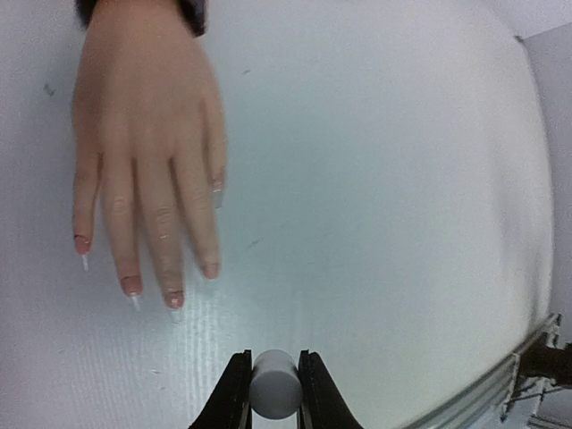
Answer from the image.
In this image, the depth of the small white cap at pixel (x=273, y=391) is roughly 69 millimeters.
Of the pair point (x=130, y=117) and point (x=238, y=107), the one farther out is point (x=238, y=107).
The depth of point (x=532, y=206) is 444 millimeters.
The estimated distance from the small white cap at pixel (x=273, y=391) to point (x=153, y=49) is 158 millimeters.
